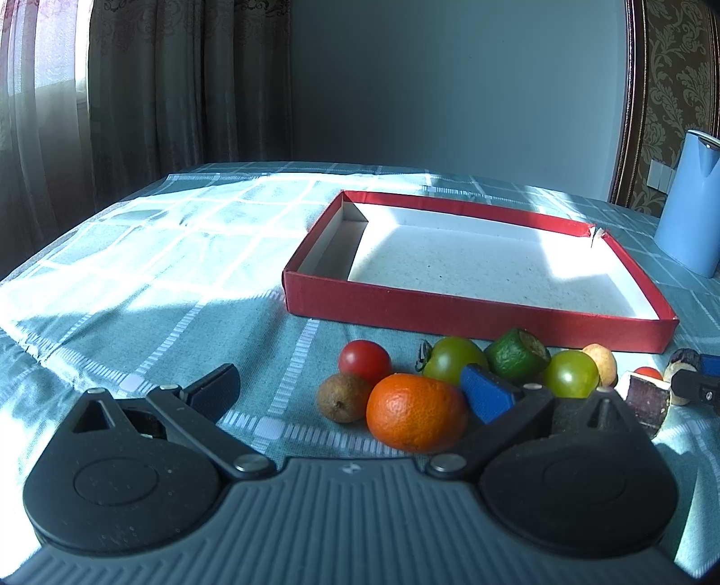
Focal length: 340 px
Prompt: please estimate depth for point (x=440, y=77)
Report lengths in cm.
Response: approximately 95.9 centimeters

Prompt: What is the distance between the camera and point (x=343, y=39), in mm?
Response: approximately 1004 millimeters

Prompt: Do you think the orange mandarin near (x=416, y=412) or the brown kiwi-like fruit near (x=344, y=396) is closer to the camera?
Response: the orange mandarin

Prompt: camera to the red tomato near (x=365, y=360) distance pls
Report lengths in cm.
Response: approximately 16.9 centimeters

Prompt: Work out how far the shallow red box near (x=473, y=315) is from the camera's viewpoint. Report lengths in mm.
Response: approximately 197 millimeters

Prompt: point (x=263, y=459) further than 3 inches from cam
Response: no

